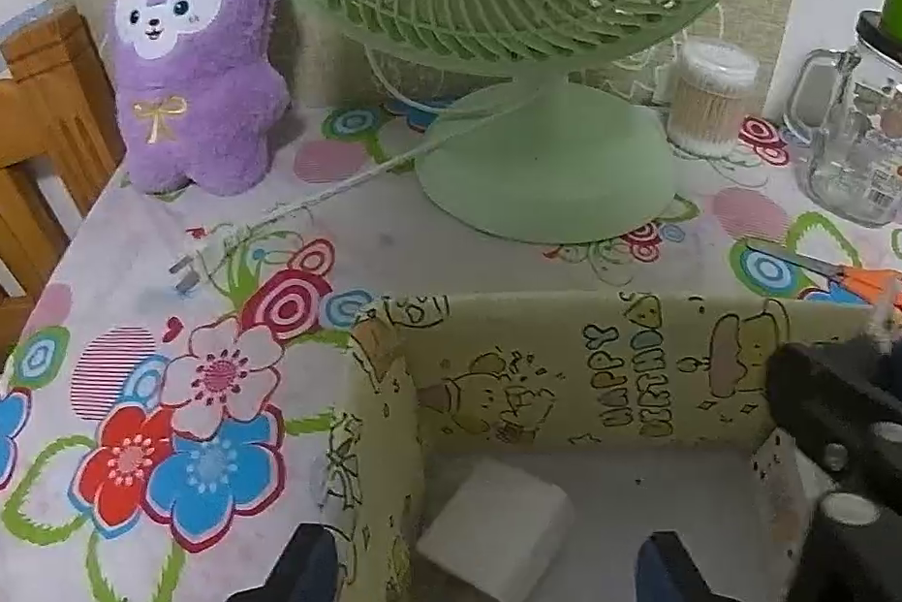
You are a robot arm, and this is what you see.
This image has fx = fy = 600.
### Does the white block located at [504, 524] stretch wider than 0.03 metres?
Yes.

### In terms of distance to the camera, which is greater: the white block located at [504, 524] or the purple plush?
The purple plush.

